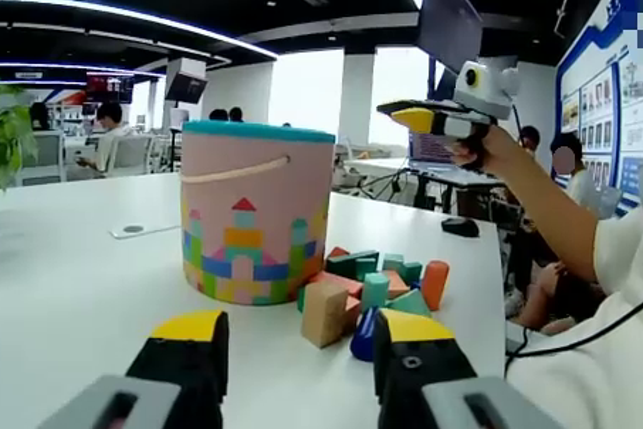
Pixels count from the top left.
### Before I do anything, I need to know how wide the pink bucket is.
17.1 centimetres.

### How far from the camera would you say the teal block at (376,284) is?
30.9 centimetres.

